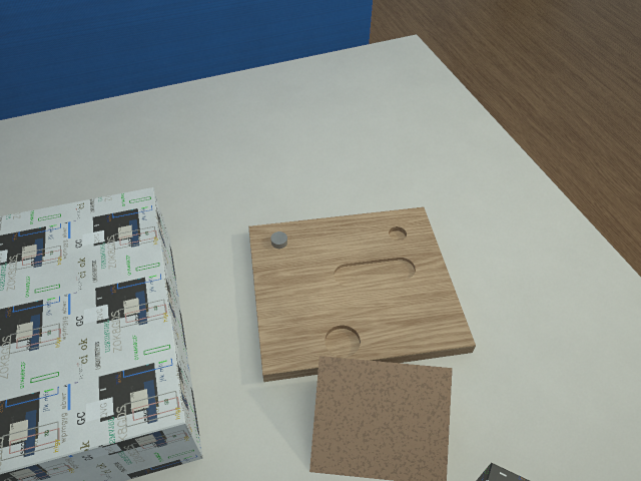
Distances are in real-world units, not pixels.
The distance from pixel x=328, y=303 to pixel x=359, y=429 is 0.11 m.
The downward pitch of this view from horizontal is 51 degrees.
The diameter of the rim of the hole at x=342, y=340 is 0.03 m.
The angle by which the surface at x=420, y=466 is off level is 31 degrees.
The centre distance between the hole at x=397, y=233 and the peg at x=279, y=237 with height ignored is 0.11 m.
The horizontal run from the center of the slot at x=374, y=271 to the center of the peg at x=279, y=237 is 0.09 m.
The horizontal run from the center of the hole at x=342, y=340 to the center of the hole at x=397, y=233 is 0.12 m.
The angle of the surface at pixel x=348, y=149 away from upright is 90 degrees.
